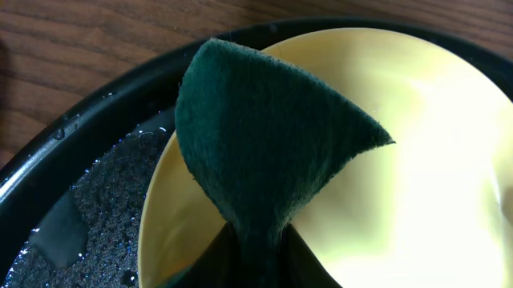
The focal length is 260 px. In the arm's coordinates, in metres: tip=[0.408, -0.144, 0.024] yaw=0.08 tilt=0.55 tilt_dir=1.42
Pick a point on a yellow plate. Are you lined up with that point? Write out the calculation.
Yellow plate: at (424, 160)
Going straight down, the gripper lands at: (255, 236)
Offset right in the picture ≈ 0.090 m
Offset up in the picture ≈ 0.028 m
Picture right, in the arm's axes = (cos(yaw), sin(yaw)) = (cos(0.08), sin(0.08)) = (0.997, 0.080)
Picture up, in the arm's axes = (-sin(yaw), cos(yaw)) = (-0.080, 0.997)
Move = offset right × picture right + offset up × picture up = 0.090 × (0.997, 0.080) + 0.028 × (-0.080, 0.997) = (0.087, 0.035) m
New position = tip + move = (0.408, -0.144) + (0.087, 0.035) = (0.495, -0.109) m
Length of the move = √(0.087² + 0.035²) = 0.094 m
Lined up (within 0.02 m)? 0.094 ≥ 0.02, so no
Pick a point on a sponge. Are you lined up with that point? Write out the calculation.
Sponge: at (264, 137)
Going straight down, the gripper lands at: (255, 236)
Offset right in the picture ≈ 0.000 m
Offset up in the picture ≈ 0.034 m
Picture right, in the arm's axes = (cos(yaw), sin(yaw)) = (cos(0.08), sin(0.08)) = (0.997, 0.080)
Picture up, in the arm's axes = (-sin(yaw), cos(yaw)) = (-0.080, 0.997)
Move = offset right × picture right + offset up × picture up = 0.000 × (0.997, 0.080) + 0.034 × (-0.080, 0.997) = (-0.003, 0.034) m
New position = tip + move = (0.408, -0.144) + (-0.003, 0.034) = (0.405, -0.110) m
Length of the move = √((-0.003)² + 0.034²) = 0.034 m
Lined up (within 0.02 m)? 0.034 ≥ 0.02, so no
